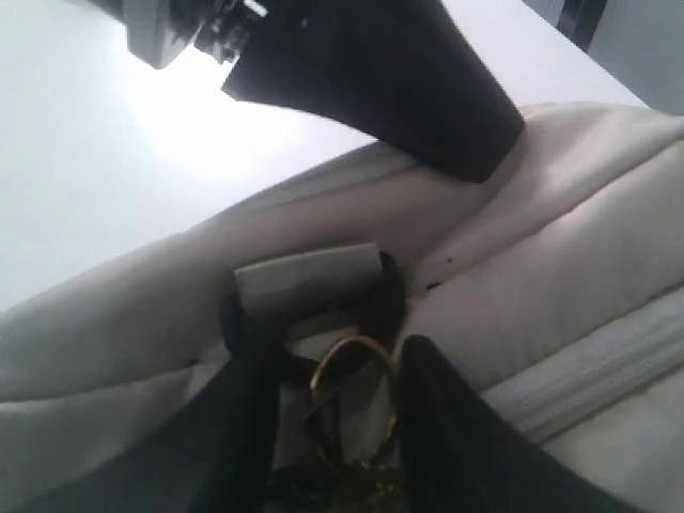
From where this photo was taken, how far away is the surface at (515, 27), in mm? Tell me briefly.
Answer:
The surface at (515, 27) sits 528 millimetres from the camera.
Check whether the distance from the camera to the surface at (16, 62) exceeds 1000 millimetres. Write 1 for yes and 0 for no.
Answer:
0
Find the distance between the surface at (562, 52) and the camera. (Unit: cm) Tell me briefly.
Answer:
The distance from the camera to the surface at (562, 52) is 49.9 centimetres.
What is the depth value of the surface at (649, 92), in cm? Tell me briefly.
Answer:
From the lens, the surface at (649, 92) is about 84.7 centimetres away.
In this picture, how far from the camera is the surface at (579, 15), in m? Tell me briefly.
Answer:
From the viewpoint of this photo, the surface at (579, 15) is 0.909 metres away.
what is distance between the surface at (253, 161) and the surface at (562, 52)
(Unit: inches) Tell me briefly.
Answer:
The surface at (562, 52) lies at a distance from the surface at (253, 161) of about 12.4 inches.
